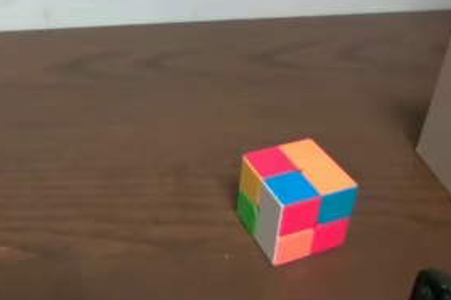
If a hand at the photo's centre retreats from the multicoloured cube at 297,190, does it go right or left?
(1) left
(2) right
1
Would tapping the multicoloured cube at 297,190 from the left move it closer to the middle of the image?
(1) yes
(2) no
2
